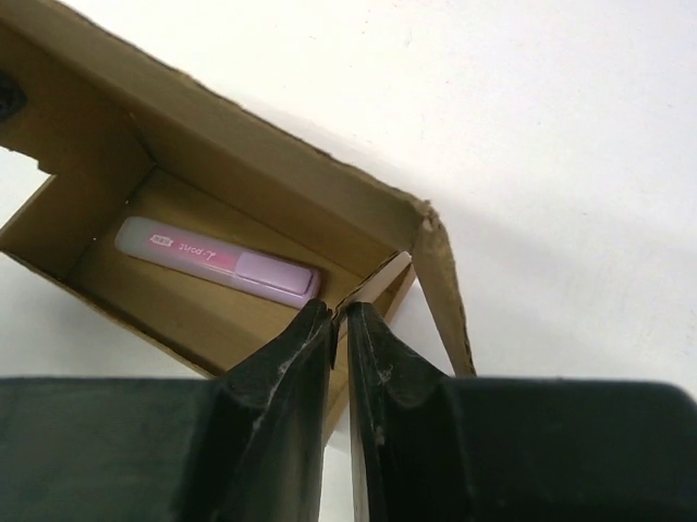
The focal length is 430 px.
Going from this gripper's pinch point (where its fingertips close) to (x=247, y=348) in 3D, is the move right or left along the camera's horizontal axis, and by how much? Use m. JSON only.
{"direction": "left", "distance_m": 0.053}

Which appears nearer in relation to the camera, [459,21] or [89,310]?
[89,310]

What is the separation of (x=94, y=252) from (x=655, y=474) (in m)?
0.283

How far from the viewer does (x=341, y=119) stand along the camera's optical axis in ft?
0.907

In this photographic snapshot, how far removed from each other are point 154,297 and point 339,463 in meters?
0.140

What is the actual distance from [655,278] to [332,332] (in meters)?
0.219

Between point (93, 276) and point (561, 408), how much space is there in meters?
0.274

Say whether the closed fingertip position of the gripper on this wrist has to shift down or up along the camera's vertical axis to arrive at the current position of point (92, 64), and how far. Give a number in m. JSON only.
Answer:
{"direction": "up", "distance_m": 0.080}

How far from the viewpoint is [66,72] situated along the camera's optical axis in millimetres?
178

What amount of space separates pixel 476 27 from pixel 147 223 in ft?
0.816

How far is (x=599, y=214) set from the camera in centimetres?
25.5

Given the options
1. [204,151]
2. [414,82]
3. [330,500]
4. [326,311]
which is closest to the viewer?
[326,311]

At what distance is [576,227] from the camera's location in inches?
9.98

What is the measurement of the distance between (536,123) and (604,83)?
5.5cm

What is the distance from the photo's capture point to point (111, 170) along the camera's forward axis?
235mm

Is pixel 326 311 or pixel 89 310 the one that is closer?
pixel 326 311

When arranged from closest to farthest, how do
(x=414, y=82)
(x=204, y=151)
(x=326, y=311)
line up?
(x=326, y=311)
(x=204, y=151)
(x=414, y=82)

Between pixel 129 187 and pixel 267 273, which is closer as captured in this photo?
pixel 267 273

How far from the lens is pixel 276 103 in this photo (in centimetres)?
28.1

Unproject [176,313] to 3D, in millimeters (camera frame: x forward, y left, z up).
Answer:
(245, 97, -32)

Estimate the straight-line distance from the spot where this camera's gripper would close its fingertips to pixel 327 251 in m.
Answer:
0.094

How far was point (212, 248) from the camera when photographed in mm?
238

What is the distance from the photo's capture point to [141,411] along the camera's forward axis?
1.24 inches

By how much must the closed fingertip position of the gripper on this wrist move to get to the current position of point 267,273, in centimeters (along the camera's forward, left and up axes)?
(8.4, 4.0, 1.0)

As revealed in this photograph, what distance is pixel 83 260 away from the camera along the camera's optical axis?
0.253m

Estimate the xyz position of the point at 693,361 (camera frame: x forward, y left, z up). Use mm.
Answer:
(233, -192, -57)

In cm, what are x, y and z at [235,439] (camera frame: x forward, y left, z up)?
(3.9, 1.0, -1.7)
